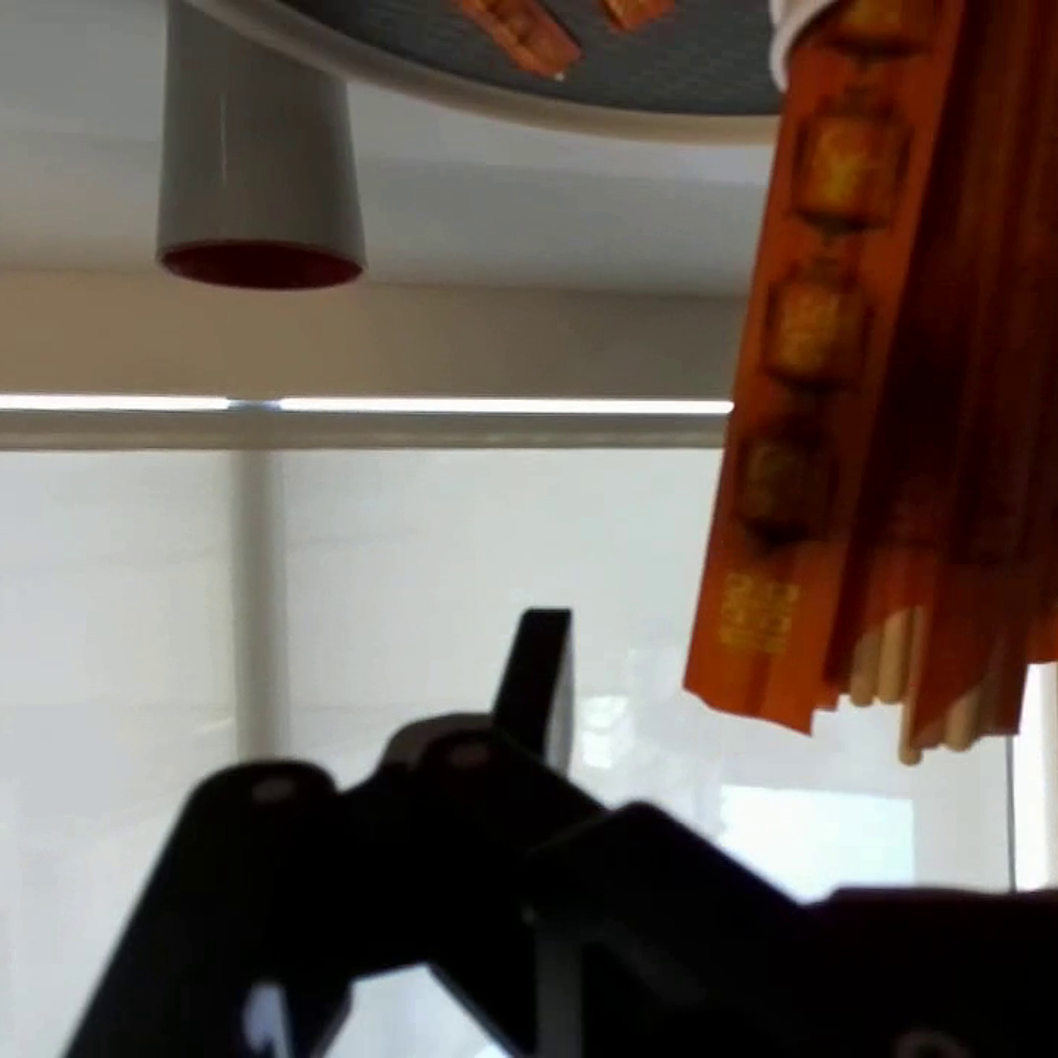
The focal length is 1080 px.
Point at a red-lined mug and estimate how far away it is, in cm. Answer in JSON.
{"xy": [262, 149], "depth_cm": 43.6}
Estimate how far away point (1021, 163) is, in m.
0.17
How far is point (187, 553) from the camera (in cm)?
102.1
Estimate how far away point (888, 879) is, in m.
1.30
